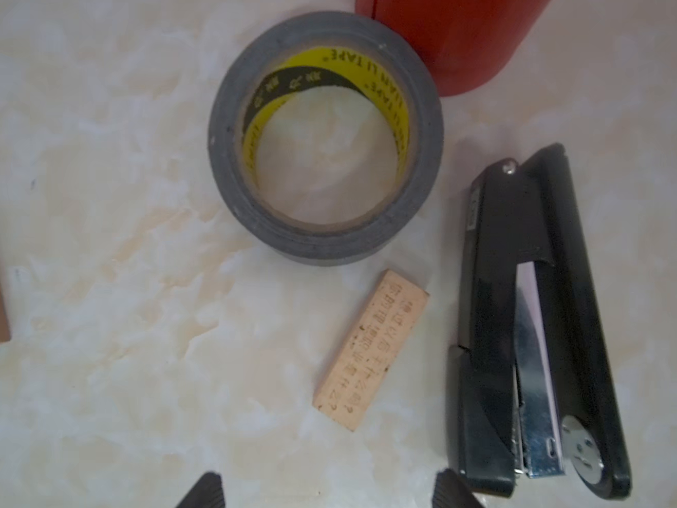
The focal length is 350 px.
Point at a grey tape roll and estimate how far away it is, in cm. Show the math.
Position in the image: (320, 49)
Opposite edges: (240, 221), (412, 49)
Size in pixels = sqrt((412 - 240)^2 + (221 - 49)^2) = 243 px
Real size: about 10.6 cm
Depth = focal length * real size / size in pixels = 350 * 10.6 / 243 = 15.3 cm
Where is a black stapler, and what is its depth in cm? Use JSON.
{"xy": [532, 400], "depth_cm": 16.1}
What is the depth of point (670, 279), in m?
0.18
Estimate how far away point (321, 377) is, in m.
0.19
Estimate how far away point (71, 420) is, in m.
0.19
